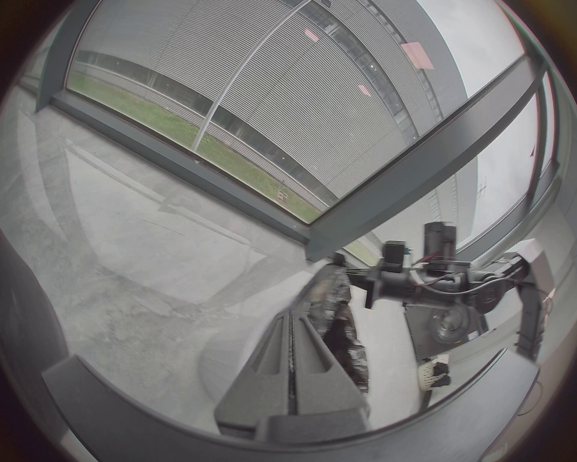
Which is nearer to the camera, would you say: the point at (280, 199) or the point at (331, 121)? The point at (331, 121).
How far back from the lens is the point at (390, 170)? 50.5 centimetres.
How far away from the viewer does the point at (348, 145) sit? 47.4 centimetres.
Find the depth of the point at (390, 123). 40.1 centimetres.
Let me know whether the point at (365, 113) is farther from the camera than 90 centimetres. No.
